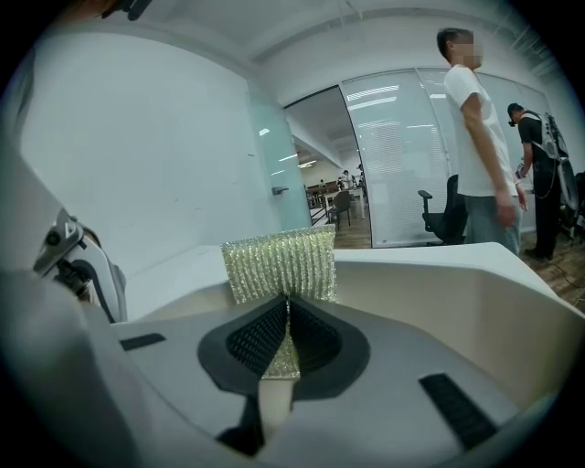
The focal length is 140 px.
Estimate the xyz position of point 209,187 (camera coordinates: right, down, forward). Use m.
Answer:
(-0.573, -0.290, 0.865)

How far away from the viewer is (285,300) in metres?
0.101

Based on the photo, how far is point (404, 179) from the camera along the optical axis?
4.563 feet

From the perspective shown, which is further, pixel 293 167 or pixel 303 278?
pixel 293 167

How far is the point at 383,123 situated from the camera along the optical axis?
1.289 m

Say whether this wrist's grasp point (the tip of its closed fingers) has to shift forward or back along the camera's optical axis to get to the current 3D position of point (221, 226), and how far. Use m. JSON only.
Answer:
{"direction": "forward", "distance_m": 0.823}

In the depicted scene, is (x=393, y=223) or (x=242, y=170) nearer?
(x=242, y=170)

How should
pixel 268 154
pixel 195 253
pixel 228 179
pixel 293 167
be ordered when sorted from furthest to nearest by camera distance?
pixel 293 167, pixel 268 154, pixel 228 179, pixel 195 253

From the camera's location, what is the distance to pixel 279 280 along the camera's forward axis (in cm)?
11.3

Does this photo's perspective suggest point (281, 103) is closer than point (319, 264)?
No

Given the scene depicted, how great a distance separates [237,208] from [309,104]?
196.0cm

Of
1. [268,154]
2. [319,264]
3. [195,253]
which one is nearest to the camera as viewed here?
[319,264]

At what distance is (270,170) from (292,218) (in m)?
0.648

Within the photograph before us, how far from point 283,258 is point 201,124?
1.254 meters

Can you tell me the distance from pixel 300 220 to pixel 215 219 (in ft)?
3.914

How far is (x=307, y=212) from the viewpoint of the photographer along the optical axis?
2.106 meters

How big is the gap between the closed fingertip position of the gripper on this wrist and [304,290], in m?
0.019

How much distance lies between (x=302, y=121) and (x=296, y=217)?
1661 mm

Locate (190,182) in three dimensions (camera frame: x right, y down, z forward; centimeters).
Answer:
(-64.8, -30.1, 74.6)

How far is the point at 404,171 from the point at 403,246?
0.998 meters

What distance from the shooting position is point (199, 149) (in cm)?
79.1

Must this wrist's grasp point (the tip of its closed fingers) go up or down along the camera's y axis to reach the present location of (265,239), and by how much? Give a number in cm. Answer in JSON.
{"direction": "up", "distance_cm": 4.4}

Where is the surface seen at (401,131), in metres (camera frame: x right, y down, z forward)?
(1.369, -1.215, 1.210)

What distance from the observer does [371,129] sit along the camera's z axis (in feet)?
4.549

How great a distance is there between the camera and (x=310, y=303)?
95mm

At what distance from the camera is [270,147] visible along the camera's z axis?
1.480 m

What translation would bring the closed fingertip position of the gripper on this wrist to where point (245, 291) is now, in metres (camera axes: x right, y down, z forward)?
(-0.034, 0.003, 0.008)
